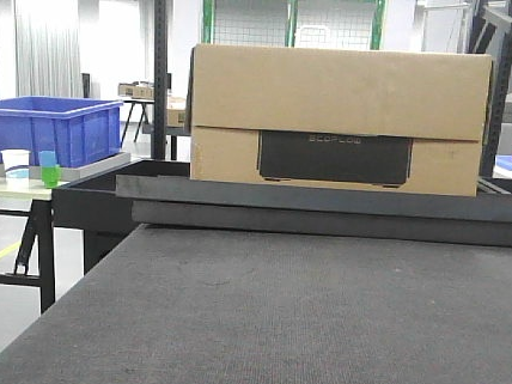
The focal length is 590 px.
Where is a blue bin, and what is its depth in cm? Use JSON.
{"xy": [71, 126], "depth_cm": 151.8}
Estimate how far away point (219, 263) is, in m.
0.789
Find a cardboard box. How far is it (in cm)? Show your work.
Position in the image: (401, 128)
Endpoints: (189, 114), (483, 125)
Size in pixels = √((483 − 189)² + (125 − 114)²) = 294 px
Real size ≈ 45.7 cm
Depth = focal length × real size ÷ size in pixels = 590 × 45.7 ÷ 294 = 91.7 cm
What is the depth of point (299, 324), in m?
0.604
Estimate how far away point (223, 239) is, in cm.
91.1
